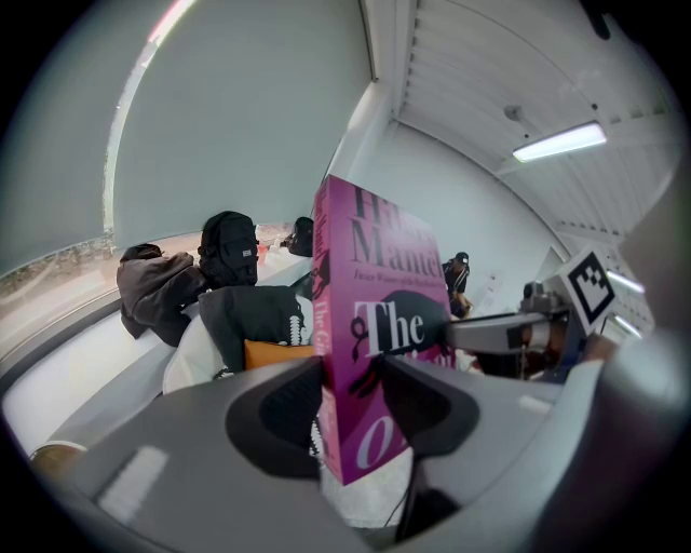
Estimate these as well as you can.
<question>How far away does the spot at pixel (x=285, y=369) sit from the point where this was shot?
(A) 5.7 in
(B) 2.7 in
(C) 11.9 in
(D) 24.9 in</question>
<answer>(B)</answer>
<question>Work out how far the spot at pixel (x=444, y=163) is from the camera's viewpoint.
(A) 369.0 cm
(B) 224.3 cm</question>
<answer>(B)</answer>
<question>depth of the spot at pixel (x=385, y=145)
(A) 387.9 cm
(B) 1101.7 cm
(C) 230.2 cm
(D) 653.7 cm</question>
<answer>(C)</answer>
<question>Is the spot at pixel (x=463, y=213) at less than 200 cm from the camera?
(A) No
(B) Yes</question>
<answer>(A)</answer>
